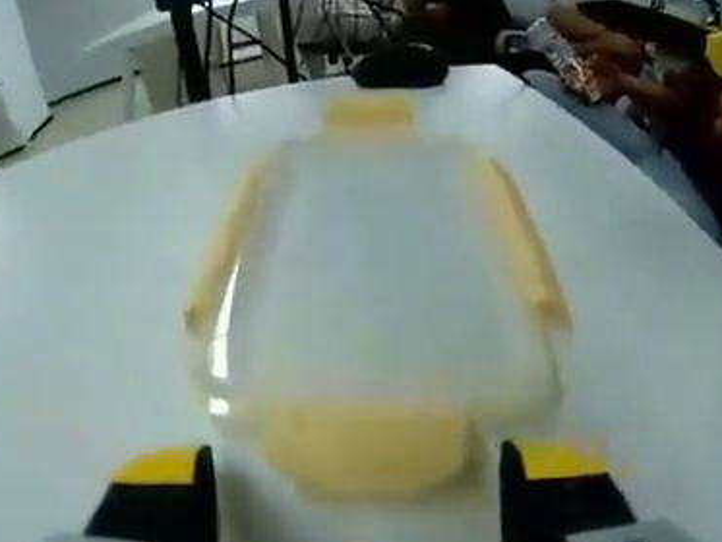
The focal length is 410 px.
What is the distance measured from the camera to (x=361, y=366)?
0.154 metres

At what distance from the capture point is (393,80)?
0.363m

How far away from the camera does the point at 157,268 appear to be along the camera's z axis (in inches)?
7.97

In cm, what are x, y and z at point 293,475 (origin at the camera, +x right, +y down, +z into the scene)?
(-2.2, 6.8, 12.3)

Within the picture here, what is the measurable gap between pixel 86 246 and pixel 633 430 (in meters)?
0.310

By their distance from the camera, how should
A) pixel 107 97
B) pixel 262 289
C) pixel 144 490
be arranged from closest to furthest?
pixel 144 490 → pixel 262 289 → pixel 107 97

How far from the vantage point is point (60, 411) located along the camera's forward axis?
139 mm

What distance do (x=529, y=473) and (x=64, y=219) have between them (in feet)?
1.076

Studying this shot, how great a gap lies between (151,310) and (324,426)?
0.356 ft

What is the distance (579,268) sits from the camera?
18.2 cm

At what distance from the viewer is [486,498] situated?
4.44 inches

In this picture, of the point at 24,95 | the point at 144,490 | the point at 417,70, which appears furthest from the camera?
the point at 24,95

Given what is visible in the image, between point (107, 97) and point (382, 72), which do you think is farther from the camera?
point (107, 97)

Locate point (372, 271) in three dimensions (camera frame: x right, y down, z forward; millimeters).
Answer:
(5, 0, 190)

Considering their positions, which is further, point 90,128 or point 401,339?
point 90,128

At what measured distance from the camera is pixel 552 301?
0.159m

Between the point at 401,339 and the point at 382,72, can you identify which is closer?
the point at 401,339

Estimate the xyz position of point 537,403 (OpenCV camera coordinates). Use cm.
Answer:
(6.5, 4.9, 13.5)

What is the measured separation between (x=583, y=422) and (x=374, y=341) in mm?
89

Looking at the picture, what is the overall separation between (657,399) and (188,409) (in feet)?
0.614

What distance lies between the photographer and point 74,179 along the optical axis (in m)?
0.299

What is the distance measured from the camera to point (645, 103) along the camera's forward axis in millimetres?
706

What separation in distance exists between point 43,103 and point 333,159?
452.2cm
